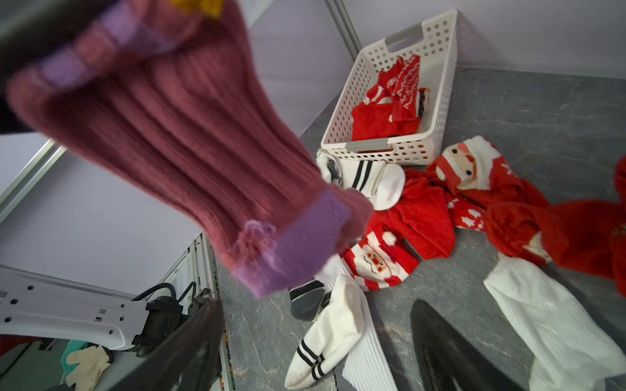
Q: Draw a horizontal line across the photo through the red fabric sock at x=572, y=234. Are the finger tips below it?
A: yes
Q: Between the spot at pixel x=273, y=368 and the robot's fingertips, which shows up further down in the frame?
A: the spot at pixel x=273, y=368
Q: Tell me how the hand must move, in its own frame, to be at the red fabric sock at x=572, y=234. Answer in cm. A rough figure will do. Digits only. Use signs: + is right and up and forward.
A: 26, -5, 12
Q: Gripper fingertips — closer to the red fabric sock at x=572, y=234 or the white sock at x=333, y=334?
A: white sock
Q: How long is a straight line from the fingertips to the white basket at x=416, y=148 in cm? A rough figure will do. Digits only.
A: 32
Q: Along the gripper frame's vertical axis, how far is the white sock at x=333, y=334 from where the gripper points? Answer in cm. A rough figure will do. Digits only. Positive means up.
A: -21
